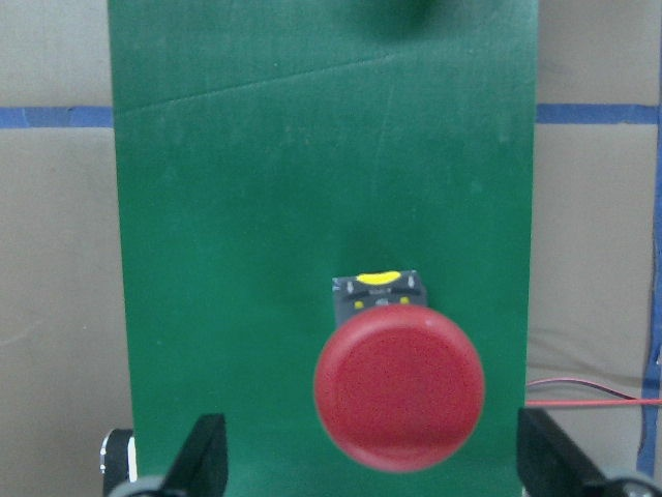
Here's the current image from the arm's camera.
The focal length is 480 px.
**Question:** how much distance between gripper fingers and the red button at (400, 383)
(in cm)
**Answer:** 1.9 centimetres

